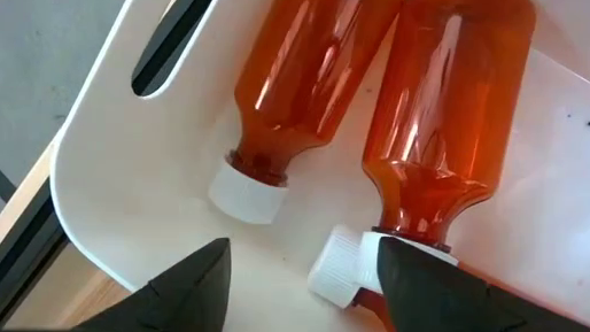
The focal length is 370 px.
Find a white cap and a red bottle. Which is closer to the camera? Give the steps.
White cap: at (249, 200), depth: about 13.4 cm
Red bottle: at (440, 126), depth: about 11.2 cm
Comparison: 11.2 < 13.4
Closer: red bottle
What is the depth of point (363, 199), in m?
0.158
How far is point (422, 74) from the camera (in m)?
0.115
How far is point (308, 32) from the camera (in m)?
0.119
